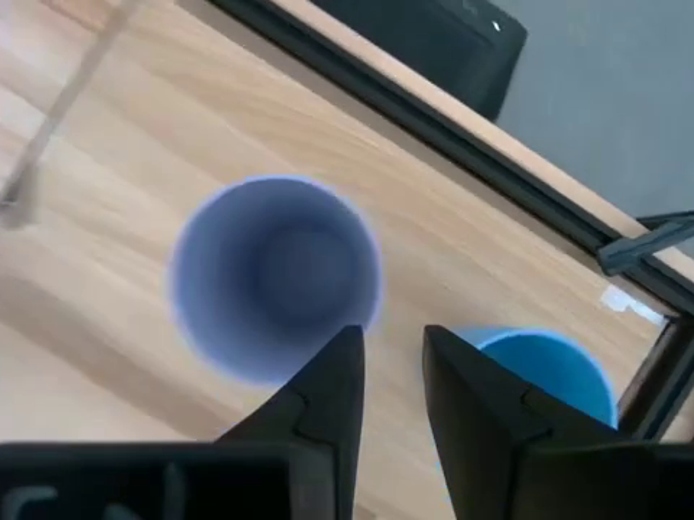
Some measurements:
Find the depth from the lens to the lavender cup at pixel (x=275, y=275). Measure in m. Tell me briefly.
Depth: 0.291 m.
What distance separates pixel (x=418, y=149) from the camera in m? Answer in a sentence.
The depth is 0.333 m.
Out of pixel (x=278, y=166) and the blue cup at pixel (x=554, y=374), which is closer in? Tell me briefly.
Going with the blue cup at pixel (x=554, y=374).
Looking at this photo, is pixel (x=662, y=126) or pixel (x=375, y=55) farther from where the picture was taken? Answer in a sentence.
Pixel (x=662, y=126) is the farther one.
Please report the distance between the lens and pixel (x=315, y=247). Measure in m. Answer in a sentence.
Its depth is about 0.294 m.
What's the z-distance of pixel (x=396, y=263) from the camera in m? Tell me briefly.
Roughly 0.298 m.
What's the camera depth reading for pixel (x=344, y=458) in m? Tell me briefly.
Estimated at 0.069 m.
